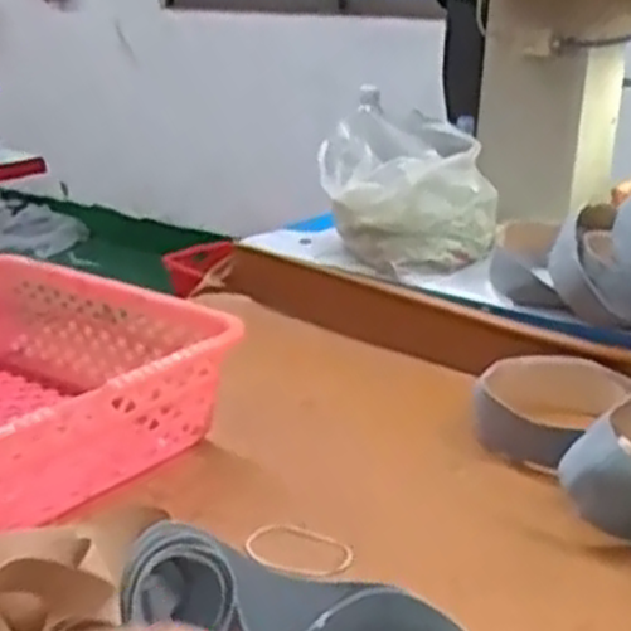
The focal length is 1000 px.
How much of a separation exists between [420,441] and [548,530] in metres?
0.201

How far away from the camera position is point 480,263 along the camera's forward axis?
122.7cm

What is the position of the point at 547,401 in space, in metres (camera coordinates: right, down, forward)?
(0.238, 0.087, 1.015)

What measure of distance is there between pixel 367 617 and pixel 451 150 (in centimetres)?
76.9

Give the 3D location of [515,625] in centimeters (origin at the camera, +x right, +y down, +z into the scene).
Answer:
(13.9, 21.4, 69.7)

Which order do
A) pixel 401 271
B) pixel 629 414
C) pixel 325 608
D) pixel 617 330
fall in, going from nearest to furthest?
pixel 325 608 → pixel 629 414 → pixel 617 330 → pixel 401 271

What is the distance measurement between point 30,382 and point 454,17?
715 millimetres

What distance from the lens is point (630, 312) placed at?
0.992 meters

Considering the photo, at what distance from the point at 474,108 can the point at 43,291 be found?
2.058ft

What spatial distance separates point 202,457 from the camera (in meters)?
0.945

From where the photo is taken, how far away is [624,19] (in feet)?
3.906

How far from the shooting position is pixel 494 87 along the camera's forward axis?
131.3 cm

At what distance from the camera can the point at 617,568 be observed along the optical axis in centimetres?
75.0

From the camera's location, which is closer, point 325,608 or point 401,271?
point 325,608

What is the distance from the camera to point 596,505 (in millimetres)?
786

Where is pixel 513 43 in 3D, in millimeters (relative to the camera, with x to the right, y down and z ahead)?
(255, -350, 1257)

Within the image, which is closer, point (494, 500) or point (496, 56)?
point (494, 500)

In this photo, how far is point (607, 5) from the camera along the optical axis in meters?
1.180

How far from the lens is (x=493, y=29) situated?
127.4 cm

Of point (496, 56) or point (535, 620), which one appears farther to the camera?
point (496, 56)

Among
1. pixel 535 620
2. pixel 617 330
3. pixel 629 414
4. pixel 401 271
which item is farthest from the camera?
pixel 401 271

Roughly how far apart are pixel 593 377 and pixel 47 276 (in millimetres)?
596

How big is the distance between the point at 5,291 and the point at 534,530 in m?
0.642
